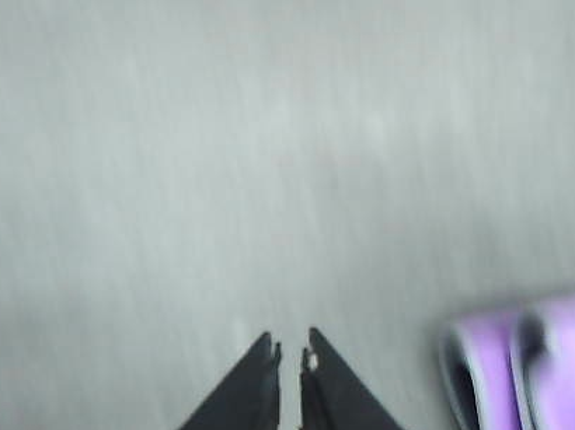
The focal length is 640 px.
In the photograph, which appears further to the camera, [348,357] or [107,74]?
[107,74]

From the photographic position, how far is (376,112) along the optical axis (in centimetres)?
39.2

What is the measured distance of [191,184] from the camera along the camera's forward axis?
34.4 cm

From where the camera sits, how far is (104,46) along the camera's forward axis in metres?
0.376

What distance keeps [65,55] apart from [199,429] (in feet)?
1.069

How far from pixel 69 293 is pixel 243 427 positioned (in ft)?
0.769

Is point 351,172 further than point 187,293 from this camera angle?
Yes

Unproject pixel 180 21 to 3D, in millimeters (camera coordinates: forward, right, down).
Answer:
(397, -67, -121)

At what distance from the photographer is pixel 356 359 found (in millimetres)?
315

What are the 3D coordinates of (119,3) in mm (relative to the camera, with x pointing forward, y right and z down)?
(394, -104, -132)

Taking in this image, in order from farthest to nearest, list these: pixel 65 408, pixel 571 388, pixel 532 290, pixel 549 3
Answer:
pixel 549 3
pixel 532 290
pixel 571 388
pixel 65 408

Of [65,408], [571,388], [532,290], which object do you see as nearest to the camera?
[65,408]

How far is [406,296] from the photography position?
0.336 meters

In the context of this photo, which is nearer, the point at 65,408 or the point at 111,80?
the point at 65,408

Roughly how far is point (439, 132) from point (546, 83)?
9.7 centimetres

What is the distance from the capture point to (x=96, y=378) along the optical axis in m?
0.287

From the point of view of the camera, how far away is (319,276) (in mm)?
332

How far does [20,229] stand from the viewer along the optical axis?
313 mm

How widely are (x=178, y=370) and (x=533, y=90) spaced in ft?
0.968

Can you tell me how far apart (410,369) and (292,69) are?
194 millimetres

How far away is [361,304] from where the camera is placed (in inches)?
12.95

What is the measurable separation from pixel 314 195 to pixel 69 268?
0.134 meters

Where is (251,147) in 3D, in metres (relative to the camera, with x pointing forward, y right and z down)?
(0.362, -0.020, -0.039)
